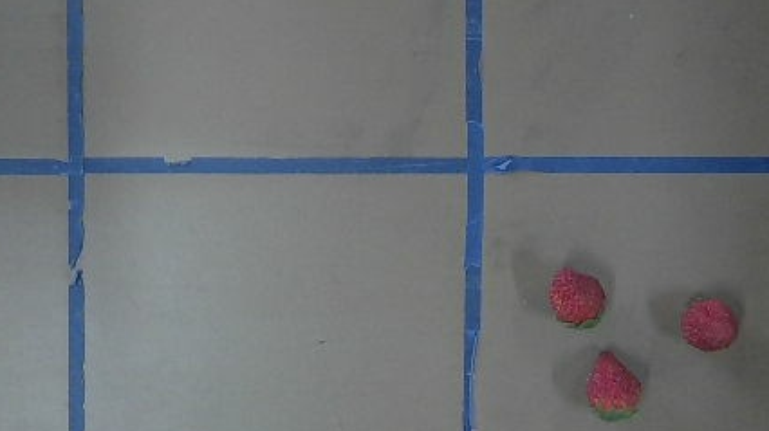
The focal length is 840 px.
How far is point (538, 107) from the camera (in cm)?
50.8
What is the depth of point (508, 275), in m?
0.512
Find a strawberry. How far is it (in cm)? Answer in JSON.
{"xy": [614, 386], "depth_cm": 48.8}
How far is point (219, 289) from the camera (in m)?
0.515
